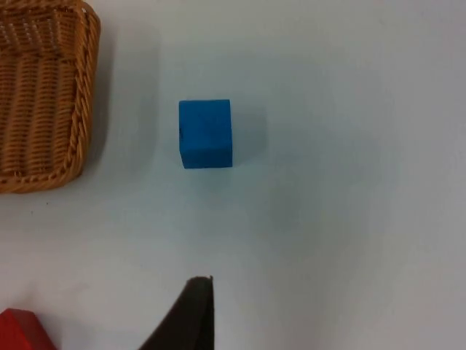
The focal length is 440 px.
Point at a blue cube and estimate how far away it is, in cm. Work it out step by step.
Position in the image: (205, 133)
Edge pixels: (204, 99), (206, 167)
Size in pixels = √((206 - 204)² + (167 - 99)²) = 68 px
Real size ≈ 6.6 cm
Distance from the camera = focal length · real size / size in pixels = 440 · 6.6 / 68 = 42.7 cm
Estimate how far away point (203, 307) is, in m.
0.097
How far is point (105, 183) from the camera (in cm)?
44.3
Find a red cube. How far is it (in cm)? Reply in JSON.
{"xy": [22, 330], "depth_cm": 35.5}
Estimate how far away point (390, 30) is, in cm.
49.9
